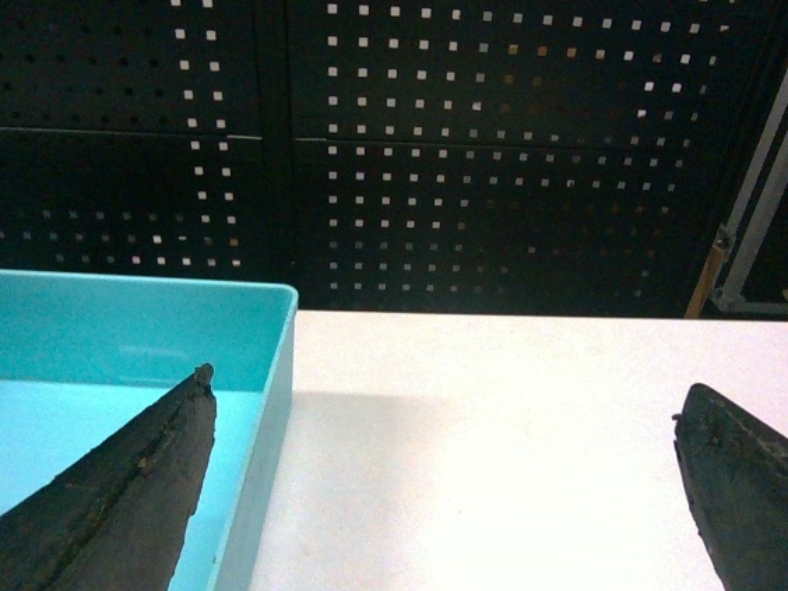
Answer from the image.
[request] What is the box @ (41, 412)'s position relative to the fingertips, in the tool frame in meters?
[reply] left: 0.278, then down: 0.231, then forward: 0.221
